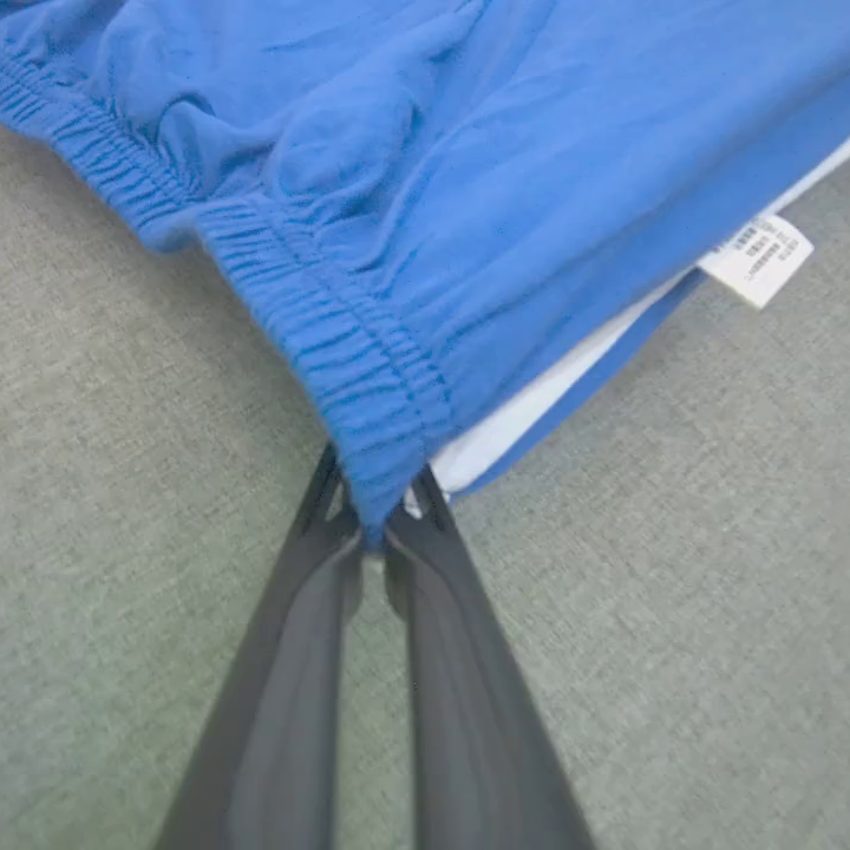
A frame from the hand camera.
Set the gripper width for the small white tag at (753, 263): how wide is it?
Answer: 1.5 cm
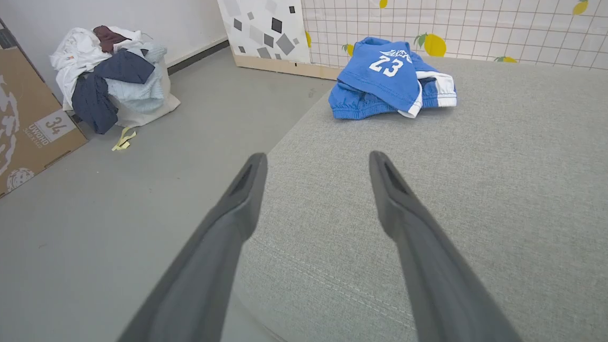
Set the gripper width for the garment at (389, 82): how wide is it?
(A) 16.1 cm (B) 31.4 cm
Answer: (A)
